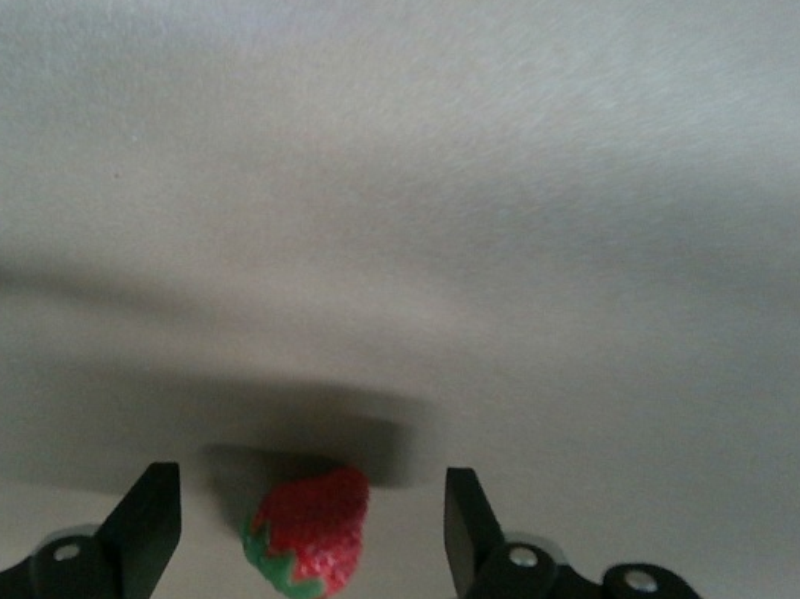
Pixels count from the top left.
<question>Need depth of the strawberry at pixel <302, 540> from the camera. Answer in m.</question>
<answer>about 0.146 meters</answer>
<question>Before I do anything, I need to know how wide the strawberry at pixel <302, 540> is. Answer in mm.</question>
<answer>about 35 millimeters</answer>
